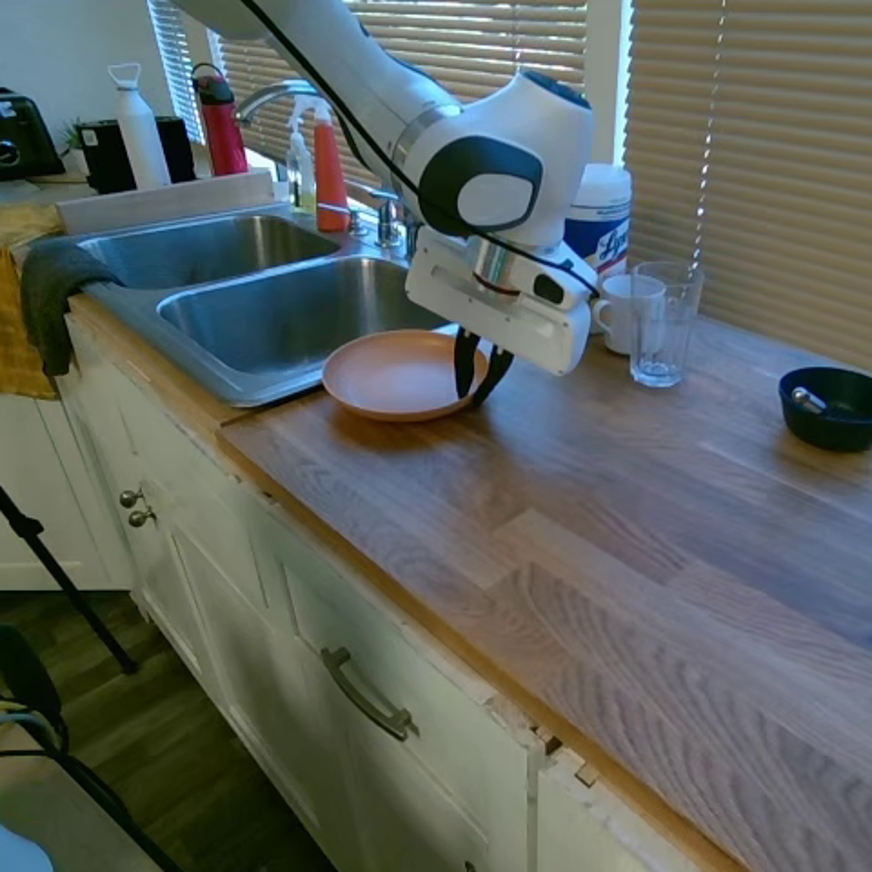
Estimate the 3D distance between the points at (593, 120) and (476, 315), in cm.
21.8
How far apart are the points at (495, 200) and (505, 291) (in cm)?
12.7
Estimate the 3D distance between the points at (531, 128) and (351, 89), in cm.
14.9
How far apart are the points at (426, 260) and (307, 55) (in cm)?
22.5
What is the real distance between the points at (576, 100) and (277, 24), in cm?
24.6
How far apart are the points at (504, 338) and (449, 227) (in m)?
0.170
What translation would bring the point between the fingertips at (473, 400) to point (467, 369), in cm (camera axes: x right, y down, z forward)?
-0.3, -3.2, -3.3
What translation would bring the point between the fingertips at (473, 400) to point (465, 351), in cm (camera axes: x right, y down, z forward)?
-0.4, -5.0, -4.4
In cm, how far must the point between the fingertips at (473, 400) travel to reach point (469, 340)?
8.0
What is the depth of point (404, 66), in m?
0.601
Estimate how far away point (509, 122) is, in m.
0.563
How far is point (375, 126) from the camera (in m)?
0.588
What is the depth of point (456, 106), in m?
0.565
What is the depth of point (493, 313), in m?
0.719
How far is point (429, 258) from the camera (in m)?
0.721
